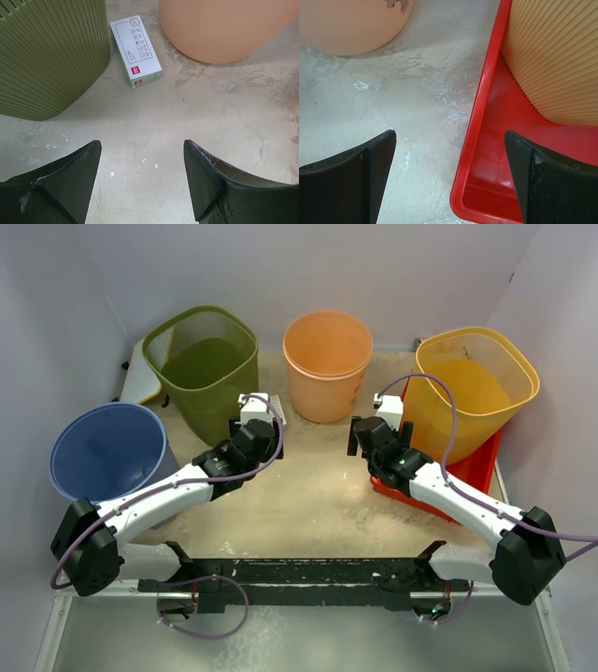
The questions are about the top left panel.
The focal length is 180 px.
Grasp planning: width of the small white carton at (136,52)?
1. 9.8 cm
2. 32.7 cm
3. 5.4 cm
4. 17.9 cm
3
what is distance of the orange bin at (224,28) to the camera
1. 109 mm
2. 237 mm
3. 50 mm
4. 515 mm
2
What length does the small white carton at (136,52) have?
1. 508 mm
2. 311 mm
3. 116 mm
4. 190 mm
3
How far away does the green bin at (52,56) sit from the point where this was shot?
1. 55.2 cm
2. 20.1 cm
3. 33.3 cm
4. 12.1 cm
2
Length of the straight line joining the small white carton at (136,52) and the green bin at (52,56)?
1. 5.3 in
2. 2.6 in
1
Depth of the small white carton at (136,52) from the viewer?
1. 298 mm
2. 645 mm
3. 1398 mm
1
